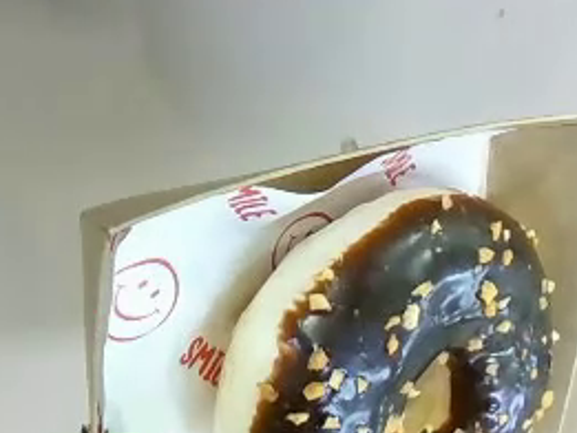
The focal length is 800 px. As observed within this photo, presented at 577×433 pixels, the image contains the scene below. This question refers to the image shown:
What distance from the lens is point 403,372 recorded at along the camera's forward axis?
0.516 ft

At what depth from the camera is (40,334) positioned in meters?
0.333

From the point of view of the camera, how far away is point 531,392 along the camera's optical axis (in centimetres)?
18.4

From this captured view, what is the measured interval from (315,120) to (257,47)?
43 mm

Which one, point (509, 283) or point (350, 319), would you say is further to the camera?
point (509, 283)

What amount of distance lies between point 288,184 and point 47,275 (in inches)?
7.76

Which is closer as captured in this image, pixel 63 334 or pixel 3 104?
pixel 3 104

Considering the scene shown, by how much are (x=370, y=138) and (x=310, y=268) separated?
217 millimetres

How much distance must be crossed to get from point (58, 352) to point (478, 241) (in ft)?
0.751

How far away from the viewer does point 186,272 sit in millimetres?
150

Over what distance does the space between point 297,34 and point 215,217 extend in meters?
0.199

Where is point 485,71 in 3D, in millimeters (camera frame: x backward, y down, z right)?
(-378, -69, 97)

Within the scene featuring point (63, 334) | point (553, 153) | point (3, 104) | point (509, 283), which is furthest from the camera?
point (63, 334)

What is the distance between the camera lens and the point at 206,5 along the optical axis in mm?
313

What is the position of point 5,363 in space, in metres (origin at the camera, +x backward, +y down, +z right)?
(-0.331, 0.065, -0.122)

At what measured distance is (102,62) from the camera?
0.998 ft

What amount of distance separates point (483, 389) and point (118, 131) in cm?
19.5

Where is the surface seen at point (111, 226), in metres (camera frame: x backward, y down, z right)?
(-0.133, 0.002, -0.030)

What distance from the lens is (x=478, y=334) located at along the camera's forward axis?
169 mm

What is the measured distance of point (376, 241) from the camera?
0.158 m

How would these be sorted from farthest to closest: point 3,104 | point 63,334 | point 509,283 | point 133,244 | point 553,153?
1. point 63,334
2. point 3,104
3. point 553,153
4. point 509,283
5. point 133,244

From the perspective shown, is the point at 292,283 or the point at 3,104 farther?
the point at 3,104

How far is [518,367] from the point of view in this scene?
178 millimetres
